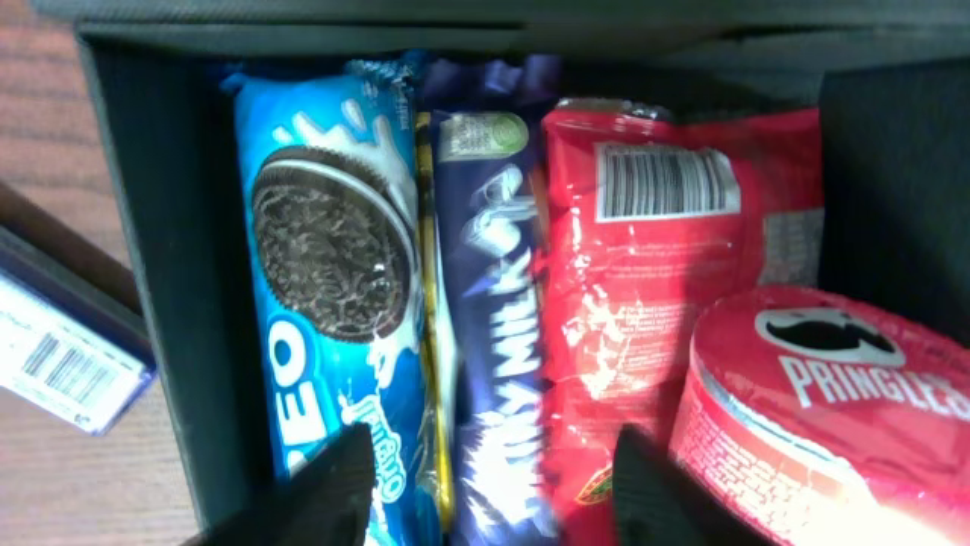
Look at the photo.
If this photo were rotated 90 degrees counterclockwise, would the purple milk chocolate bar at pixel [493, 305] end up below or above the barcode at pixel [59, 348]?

above

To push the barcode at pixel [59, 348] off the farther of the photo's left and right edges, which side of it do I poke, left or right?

left

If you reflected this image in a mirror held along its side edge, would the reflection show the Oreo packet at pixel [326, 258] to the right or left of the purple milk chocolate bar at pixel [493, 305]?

right

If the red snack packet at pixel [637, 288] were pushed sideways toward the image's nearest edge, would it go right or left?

right

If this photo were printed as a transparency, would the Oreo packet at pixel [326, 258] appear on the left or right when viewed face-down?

right

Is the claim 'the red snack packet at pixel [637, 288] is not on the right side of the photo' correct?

no

